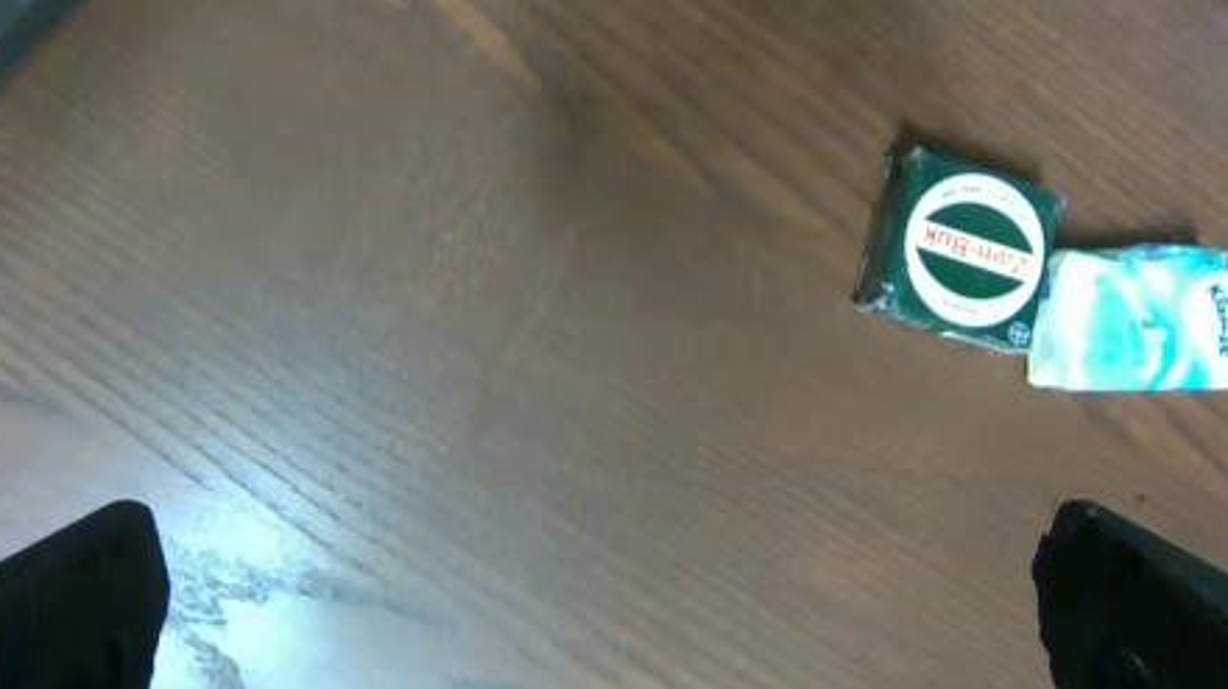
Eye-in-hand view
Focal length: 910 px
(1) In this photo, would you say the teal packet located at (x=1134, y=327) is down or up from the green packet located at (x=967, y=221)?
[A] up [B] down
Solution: B
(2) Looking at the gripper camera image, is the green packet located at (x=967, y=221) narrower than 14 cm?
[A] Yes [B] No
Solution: A
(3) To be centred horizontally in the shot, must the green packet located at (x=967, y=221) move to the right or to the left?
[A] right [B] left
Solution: B
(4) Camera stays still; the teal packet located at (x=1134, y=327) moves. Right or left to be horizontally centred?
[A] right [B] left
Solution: B
